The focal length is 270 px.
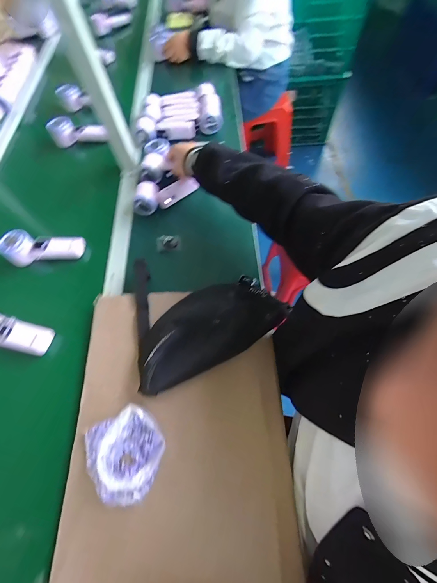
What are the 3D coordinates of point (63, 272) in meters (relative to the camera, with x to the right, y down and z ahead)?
(-0.363, -0.044, 0.630)

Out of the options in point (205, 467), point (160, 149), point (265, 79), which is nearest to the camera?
point (205, 467)

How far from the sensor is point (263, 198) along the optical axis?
1.498ft

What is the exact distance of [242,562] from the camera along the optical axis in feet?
1.23

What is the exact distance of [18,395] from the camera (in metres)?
0.70

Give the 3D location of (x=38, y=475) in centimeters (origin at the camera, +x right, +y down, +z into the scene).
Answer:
(-45.0, 46.0, 67.0)

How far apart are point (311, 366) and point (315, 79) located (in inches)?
77.63

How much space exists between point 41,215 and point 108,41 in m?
0.94

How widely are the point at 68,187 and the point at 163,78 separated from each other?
0.53 meters

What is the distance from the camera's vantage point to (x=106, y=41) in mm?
1238

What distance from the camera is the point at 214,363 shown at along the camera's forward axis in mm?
472

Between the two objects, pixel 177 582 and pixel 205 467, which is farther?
pixel 205 467

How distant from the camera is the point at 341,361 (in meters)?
0.30

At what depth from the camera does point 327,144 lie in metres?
1.84

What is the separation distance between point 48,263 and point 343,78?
192.9 centimetres

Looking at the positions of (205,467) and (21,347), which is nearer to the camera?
(205,467)

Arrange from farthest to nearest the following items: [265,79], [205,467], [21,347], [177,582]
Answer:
[265,79]
[21,347]
[205,467]
[177,582]

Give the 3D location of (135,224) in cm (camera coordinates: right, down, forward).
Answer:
(-19.8, -15.9, 63.9)

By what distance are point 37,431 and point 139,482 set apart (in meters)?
0.49

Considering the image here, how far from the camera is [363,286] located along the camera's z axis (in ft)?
0.95

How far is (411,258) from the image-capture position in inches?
9.64

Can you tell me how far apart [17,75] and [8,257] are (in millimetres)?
764

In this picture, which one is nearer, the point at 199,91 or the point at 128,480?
the point at 128,480
